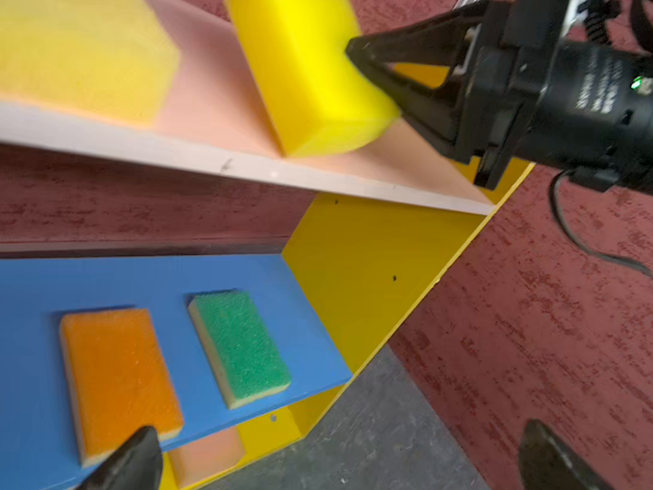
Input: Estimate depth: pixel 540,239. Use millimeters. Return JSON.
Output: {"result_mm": 701}
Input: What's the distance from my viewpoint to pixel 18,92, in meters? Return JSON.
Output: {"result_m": 0.121}
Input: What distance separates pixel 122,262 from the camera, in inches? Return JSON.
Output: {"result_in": 17.7}
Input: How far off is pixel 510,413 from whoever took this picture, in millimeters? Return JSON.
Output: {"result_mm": 748}
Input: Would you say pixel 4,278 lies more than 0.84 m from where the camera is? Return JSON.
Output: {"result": false}
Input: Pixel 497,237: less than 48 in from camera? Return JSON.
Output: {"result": true}
